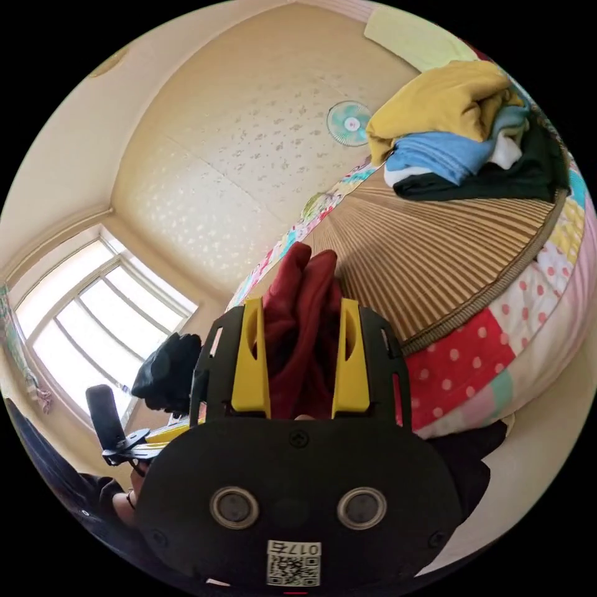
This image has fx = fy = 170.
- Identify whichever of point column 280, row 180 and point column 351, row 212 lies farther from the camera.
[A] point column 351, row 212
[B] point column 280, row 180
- [B] point column 280, row 180
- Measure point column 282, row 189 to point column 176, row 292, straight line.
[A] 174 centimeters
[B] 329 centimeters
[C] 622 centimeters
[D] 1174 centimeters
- [A] 174 centimeters
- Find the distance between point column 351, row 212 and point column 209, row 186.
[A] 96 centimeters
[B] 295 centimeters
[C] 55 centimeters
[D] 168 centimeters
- [D] 168 centimeters
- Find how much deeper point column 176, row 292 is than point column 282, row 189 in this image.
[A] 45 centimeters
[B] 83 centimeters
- [A] 45 centimeters
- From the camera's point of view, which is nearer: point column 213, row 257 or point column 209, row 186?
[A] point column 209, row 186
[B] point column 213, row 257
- [A] point column 209, row 186
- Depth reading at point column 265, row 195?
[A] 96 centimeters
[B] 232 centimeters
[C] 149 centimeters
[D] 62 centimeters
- [C] 149 centimeters
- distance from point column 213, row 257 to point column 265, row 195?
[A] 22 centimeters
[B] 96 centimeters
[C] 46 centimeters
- [B] 96 centimeters
